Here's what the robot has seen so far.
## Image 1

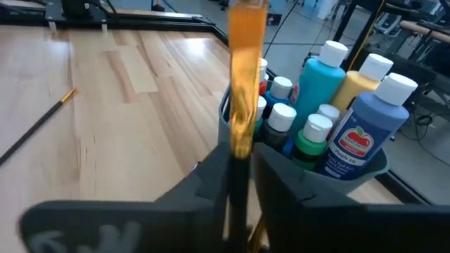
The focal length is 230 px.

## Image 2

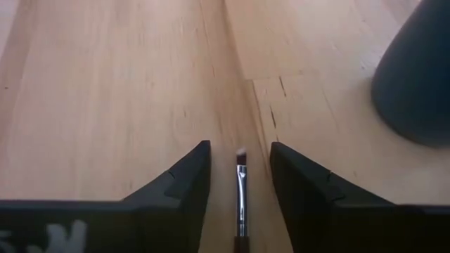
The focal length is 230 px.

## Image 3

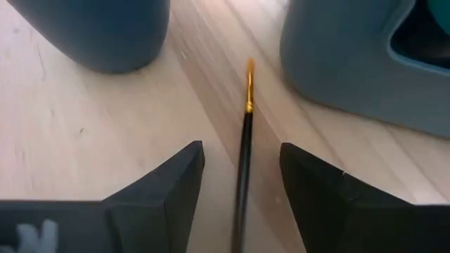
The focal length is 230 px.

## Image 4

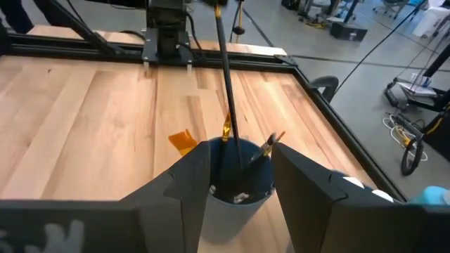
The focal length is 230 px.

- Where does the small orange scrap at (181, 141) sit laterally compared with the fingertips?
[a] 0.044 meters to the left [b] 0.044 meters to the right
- a
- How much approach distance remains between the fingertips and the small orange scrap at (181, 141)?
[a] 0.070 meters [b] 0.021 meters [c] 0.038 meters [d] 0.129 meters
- a
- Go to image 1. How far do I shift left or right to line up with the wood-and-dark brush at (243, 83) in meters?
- 0.003 meters to the left.
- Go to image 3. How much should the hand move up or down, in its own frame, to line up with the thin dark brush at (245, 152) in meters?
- 0.006 meters up.
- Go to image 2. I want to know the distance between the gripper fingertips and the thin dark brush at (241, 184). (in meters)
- 0.012 meters.
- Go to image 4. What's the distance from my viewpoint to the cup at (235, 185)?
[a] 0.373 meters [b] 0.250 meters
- b
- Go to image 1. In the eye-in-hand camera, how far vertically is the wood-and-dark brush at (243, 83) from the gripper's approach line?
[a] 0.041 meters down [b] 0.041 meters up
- b
